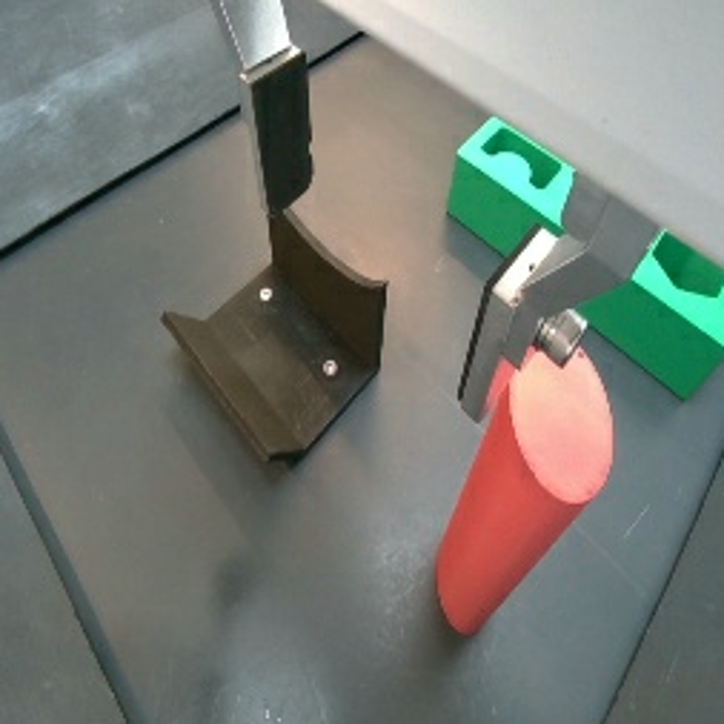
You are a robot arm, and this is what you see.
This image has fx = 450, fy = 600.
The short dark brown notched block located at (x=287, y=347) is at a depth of 343 mm.
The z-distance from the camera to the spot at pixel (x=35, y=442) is 307 mm.
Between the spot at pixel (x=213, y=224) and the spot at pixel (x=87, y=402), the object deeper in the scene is the spot at pixel (x=213, y=224).
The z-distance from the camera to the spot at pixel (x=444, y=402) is 336 mm.
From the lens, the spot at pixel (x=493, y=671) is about 257 mm away.
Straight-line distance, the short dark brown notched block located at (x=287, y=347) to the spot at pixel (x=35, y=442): 184 mm.
